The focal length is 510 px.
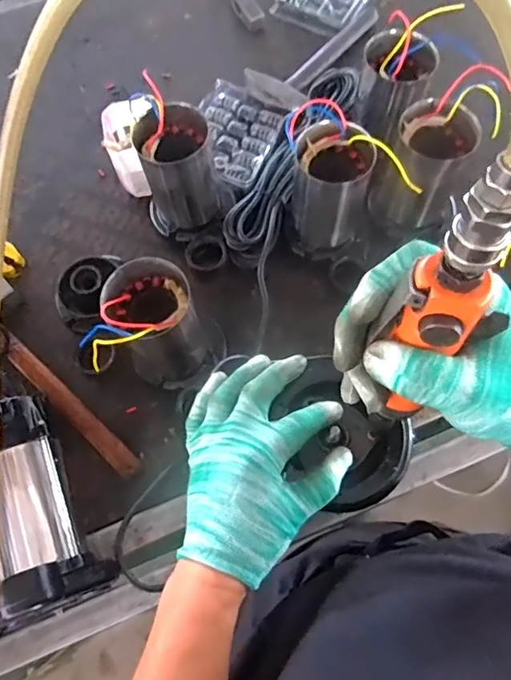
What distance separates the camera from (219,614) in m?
0.342

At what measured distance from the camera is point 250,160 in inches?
29.73

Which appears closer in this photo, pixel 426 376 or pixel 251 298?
pixel 426 376

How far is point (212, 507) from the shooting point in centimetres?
36.5

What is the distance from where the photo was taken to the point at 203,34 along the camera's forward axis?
0.879 metres

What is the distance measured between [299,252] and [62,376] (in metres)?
0.356

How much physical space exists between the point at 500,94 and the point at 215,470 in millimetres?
538

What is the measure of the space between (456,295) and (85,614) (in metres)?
0.557

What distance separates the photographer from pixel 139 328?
0.519 m

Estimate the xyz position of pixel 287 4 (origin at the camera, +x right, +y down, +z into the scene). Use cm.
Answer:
(5.4, -57.5, 87.5)

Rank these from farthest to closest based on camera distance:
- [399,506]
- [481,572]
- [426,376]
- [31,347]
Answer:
[399,506] → [31,347] → [481,572] → [426,376]

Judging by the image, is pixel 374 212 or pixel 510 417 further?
pixel 374 212

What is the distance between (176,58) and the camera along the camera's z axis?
0.861 m

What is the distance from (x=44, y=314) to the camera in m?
0.713

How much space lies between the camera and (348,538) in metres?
0.452

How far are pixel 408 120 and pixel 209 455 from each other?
470 mm

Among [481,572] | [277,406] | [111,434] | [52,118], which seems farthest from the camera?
[52,118]

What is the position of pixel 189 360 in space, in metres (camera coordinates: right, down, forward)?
(-0.083, 0.026, 0.645)

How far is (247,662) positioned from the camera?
37.8 cm

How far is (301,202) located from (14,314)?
1.380ft

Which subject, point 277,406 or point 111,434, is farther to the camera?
point 111,434

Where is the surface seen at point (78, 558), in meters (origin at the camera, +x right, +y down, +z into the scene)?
(-0.181, 0.224, 0.525)

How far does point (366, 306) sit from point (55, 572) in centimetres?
39.1
